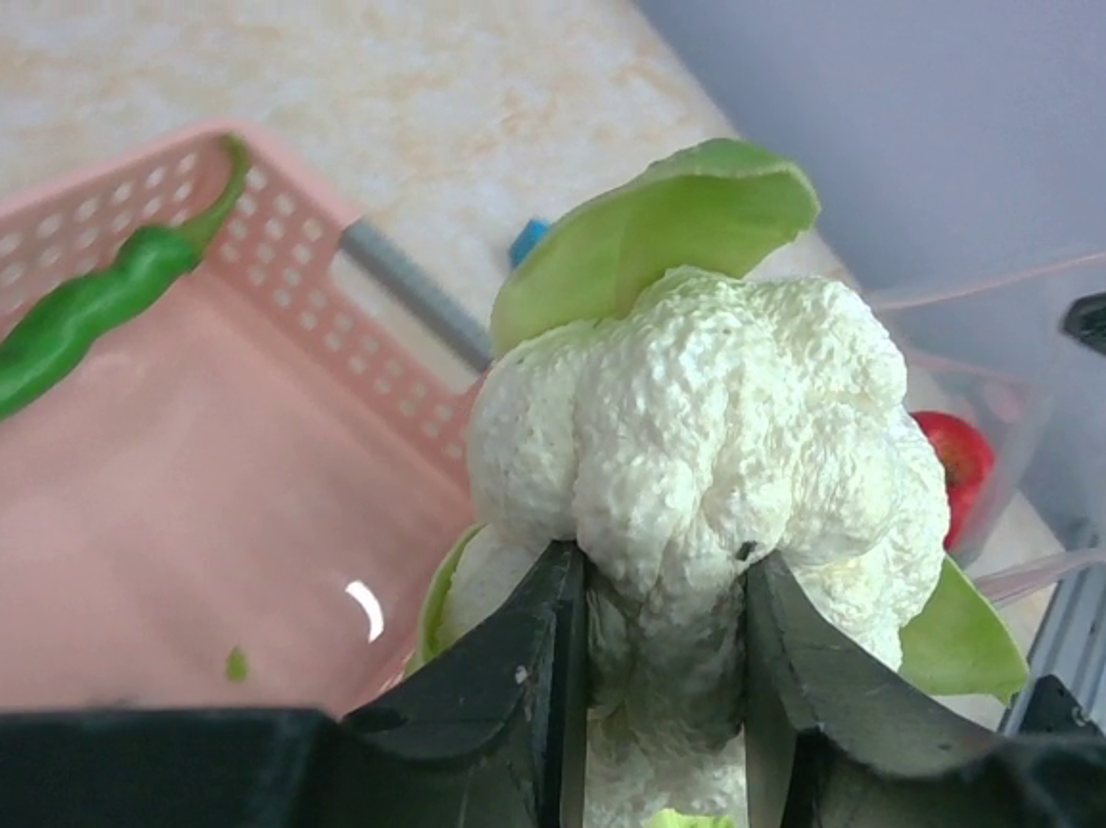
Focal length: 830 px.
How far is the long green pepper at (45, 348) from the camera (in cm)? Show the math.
Real span: about 2.4 cm
Edges: (21, 319), (66, 374)
Apparent span = sqrt((66 - 21)^2 + (374 - 319)^2) = 71 px
Distance = focal length * real span / apparent span = 830 * 2.4 / 71 = 28.1 cm
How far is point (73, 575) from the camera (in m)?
0.30
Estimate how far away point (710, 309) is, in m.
0.13
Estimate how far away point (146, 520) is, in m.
0.32
